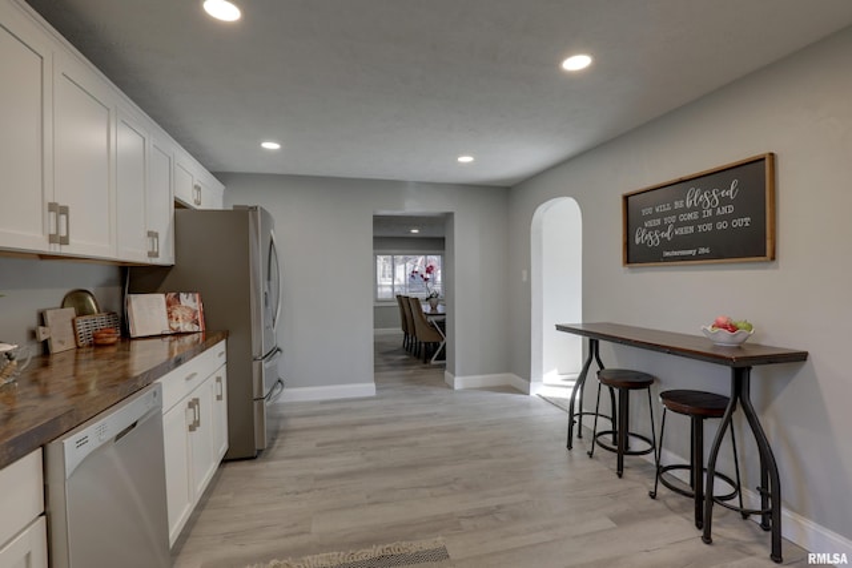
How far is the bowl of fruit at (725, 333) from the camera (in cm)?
203.7
